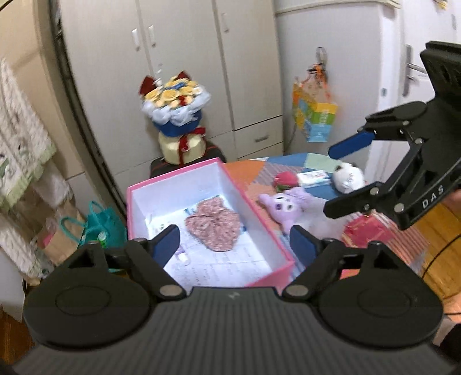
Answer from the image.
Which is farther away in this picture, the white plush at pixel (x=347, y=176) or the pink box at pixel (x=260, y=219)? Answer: The white plush.
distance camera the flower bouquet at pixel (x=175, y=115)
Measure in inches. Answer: 28.3 inches.
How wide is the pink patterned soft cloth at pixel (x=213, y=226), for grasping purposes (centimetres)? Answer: 10.2 centimetres.
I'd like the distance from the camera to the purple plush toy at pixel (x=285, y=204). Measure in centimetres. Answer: 43.0 centimetres.
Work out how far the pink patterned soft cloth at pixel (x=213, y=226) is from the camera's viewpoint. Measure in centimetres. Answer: 37.4 centimetres.
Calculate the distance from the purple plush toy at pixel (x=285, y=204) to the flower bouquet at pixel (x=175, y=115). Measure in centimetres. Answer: 50.4 centimetres.
